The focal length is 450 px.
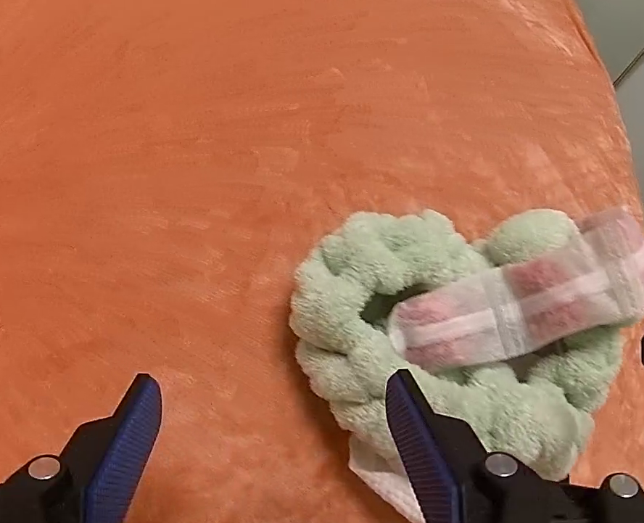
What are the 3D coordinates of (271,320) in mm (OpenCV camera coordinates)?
(-24, 29, 213)

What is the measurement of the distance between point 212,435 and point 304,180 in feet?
0.488

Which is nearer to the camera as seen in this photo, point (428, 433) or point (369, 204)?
point (428, 433)

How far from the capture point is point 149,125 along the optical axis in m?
0.231

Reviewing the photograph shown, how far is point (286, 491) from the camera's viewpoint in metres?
0.182

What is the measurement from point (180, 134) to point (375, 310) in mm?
146

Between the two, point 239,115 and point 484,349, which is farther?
point 239,115

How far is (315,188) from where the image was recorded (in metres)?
0.256

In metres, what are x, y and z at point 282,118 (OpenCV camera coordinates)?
(-0.024, -0.090, 0.270)

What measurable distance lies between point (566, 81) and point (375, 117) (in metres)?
0.367

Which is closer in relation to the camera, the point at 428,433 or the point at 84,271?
the point at 428,433

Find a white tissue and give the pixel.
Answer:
[389,483]

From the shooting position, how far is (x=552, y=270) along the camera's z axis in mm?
170

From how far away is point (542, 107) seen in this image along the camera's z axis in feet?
1.383

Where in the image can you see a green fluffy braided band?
(415, 363)

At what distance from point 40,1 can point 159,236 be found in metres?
0.221

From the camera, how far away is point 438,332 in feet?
0.592

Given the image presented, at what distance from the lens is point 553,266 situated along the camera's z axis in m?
0.170

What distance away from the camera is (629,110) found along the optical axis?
1.536m
